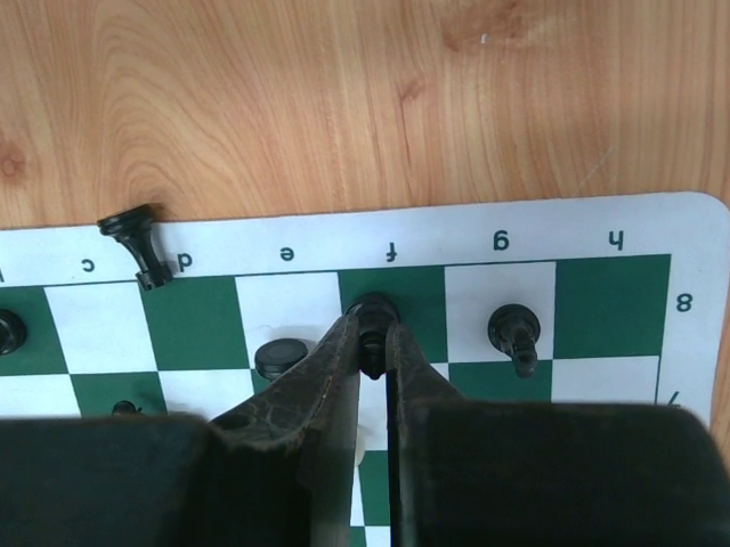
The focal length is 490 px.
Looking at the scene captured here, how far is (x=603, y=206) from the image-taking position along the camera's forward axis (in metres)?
0.15

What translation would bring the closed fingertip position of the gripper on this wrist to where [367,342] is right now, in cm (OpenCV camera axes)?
(-0.2, 0.5, 0.7)

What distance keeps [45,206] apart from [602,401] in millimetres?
216

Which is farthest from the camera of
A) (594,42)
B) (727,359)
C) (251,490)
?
(727,359)

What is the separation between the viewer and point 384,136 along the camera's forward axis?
0.16 m

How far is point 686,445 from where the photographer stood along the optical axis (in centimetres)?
3.1

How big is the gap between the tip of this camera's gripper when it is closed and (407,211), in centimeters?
4.1

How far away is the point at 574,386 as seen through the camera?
0.17 meters

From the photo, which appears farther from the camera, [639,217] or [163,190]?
[163,190]

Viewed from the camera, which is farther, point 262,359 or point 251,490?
point 262,359

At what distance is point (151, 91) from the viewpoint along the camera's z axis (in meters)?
0.16

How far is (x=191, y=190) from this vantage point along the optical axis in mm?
171

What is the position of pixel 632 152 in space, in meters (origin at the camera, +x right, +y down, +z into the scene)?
(0.084, -0.038, 0.148)

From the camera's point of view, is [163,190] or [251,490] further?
[163,190]

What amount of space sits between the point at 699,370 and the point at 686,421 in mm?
165

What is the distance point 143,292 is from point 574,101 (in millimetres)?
161

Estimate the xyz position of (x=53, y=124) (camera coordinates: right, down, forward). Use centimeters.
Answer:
(-10.5, -5.0, 17.1)

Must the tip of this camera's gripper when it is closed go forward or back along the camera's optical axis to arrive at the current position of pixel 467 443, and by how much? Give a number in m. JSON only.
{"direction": "back", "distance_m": 0.117}

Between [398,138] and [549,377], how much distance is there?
9.9 cm

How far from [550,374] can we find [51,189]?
18.9 cm

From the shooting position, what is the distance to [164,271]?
17.3cm

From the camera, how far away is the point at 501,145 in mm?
153

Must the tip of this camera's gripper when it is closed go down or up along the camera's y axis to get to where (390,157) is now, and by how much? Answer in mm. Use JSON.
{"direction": "up", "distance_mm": 55}

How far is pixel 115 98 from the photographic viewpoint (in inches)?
6.49

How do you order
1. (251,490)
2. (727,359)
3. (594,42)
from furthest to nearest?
(727,359) → (594,42) → (251,490)

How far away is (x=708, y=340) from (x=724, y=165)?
0.194 ft

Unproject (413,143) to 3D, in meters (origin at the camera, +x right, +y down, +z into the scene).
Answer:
(0.016, -0.042, 0.156)
